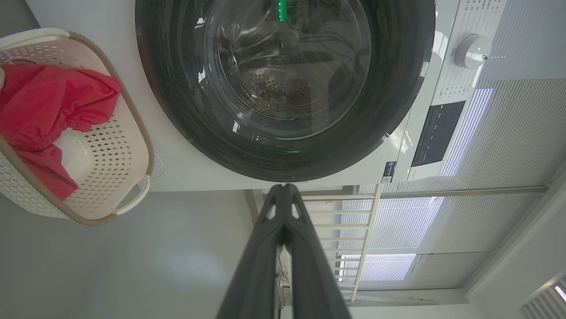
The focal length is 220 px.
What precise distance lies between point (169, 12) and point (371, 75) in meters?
0.337

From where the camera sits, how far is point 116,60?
0.389 meters

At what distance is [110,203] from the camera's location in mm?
391

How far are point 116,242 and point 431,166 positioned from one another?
0.791 metres

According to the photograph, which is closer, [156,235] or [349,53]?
[349,53]

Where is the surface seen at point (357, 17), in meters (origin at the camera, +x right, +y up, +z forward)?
(0.123, 0.220, 0.346)

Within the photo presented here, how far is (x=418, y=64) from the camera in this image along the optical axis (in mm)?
335

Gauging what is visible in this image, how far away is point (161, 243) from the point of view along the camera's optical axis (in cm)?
70.3

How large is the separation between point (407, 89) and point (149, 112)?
19.46 inches

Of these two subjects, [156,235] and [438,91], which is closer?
[438,91]

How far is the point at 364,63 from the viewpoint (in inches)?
14.75

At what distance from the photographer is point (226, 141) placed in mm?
441

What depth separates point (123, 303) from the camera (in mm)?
529

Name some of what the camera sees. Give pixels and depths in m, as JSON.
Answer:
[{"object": "clothes", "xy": [40, 102], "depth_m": 0.290}, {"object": "basket", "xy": [132, 146], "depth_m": 0.465}, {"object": "door", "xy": [176, 110], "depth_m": 0.400}]

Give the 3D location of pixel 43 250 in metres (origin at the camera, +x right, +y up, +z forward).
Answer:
(-0.423, -0.173, 0.364)

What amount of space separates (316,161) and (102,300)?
1.889 ft

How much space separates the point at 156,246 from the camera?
675mm
